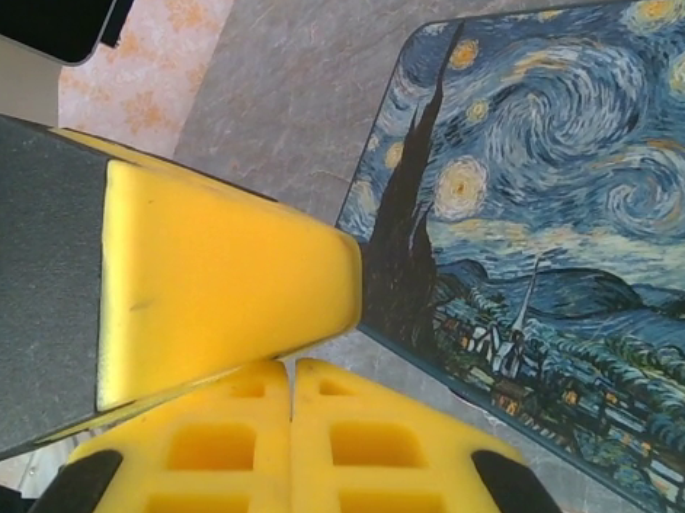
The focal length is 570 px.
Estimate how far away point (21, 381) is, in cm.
8.4
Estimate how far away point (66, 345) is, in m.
0.081
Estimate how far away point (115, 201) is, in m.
0.081
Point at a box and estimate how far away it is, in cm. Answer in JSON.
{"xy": [581, 208], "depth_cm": 15.7}
